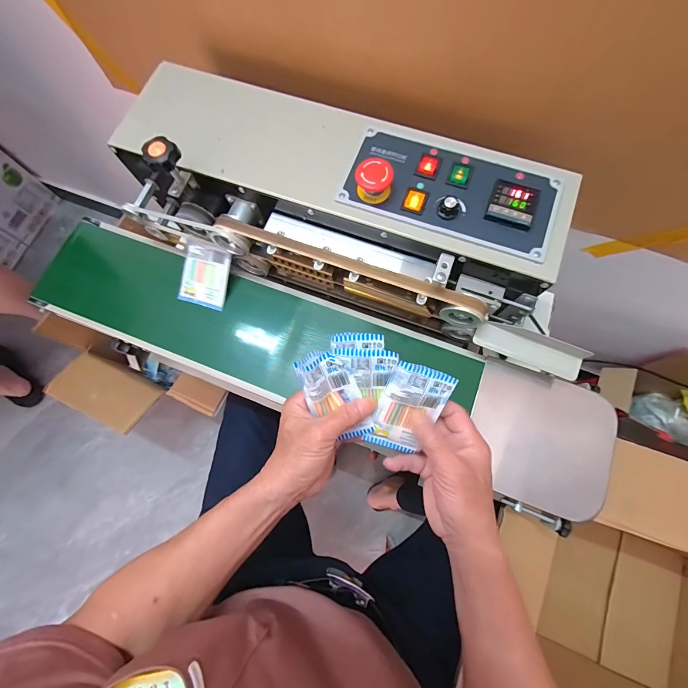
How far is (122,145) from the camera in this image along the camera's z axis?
41.3 cm

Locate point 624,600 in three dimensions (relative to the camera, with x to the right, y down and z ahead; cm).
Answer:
(56.7, 51.7, 68.0)

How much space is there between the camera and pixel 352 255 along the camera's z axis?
1.288 ft

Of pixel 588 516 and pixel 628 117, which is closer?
pixel 588 516

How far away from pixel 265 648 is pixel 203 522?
118 mm

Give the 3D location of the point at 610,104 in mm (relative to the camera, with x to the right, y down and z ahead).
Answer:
(467, -419, 590)

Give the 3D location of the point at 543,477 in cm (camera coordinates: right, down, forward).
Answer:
(24.9, 16.6, 42.0)

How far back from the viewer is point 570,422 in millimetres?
414

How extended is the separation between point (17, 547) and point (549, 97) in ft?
5.63

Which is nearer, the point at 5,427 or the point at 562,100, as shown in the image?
the point at 562,100

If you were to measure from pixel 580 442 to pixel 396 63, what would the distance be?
2.300ft

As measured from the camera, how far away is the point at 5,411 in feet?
3.37

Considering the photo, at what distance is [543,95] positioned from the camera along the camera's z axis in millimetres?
633

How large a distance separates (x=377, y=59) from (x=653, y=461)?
970mm

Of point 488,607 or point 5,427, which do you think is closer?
point 488,607

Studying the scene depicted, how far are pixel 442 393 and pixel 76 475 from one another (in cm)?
123.0

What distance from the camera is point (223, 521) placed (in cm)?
32.1

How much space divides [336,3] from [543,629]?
4.134 ft

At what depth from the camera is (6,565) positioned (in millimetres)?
949

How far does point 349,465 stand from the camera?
3.359 feet

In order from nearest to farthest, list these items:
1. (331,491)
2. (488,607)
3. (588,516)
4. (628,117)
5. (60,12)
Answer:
1. (488,607)
2. (588,516)
3. (60,12)
4. (628,117)
5. (331,491)

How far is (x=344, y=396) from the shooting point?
35.5cm

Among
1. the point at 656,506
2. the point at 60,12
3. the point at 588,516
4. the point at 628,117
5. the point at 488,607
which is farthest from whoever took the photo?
the point at 656,506
